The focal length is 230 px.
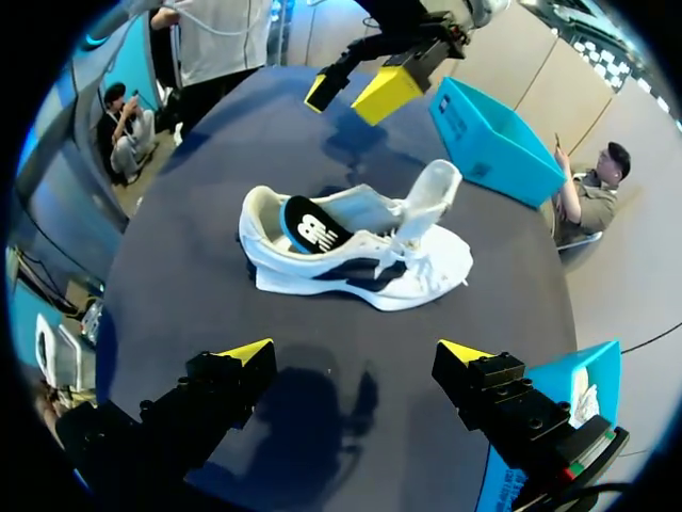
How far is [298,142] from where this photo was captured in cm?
38.8

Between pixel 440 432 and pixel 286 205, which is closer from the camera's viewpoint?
pixel 286 205

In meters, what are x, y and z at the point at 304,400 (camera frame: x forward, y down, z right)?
(0.214, 0.155, -0.058)

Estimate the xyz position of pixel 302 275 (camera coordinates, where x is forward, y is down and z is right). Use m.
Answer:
(0.223, 0.014, -0.055)

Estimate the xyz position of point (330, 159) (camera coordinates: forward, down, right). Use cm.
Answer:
(37.9, -18.8, -4.6)

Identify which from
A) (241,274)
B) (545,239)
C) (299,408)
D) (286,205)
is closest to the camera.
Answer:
(286,205)

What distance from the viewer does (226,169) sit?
331 mm

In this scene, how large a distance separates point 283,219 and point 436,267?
16.2cm

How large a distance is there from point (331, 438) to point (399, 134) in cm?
58.2

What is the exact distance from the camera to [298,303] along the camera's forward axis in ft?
0.858

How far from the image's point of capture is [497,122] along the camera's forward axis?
0.571 m

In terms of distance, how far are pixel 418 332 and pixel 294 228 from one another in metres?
0.198

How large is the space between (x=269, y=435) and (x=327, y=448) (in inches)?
2.71

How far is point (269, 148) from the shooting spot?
368mm

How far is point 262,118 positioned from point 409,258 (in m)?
0.469

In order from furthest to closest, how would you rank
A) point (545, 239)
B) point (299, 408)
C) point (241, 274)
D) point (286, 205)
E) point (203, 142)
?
1. point (545, 239)
2. point (203, 142)
3. point (241, 274)
4. point (299, 408)
5. point (286, 205)

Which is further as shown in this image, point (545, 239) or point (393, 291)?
point (545, 239)

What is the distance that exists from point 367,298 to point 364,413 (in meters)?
0.141

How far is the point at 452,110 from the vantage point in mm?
442

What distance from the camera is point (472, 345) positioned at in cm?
27.8

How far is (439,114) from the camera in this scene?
515 mm

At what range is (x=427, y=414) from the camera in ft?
0.744

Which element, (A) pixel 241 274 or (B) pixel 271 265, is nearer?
(B) pixel 271 265
